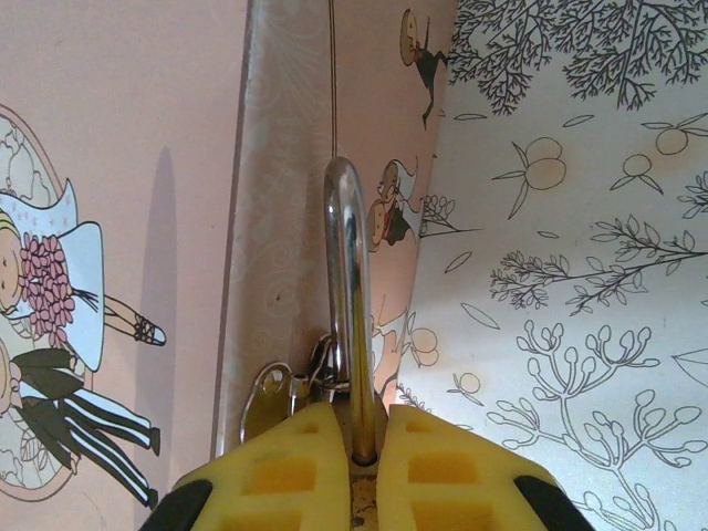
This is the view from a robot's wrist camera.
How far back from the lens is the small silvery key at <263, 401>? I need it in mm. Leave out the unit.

93

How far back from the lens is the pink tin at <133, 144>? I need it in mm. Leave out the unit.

91

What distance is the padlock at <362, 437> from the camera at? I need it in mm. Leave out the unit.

83

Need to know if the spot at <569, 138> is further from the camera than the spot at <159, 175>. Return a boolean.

true

